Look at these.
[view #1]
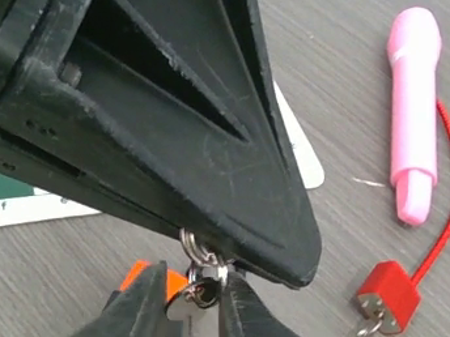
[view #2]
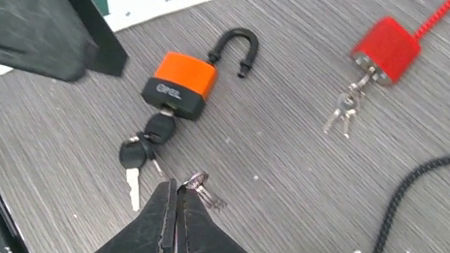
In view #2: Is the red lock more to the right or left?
right

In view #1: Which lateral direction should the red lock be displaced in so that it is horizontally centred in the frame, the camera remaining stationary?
left

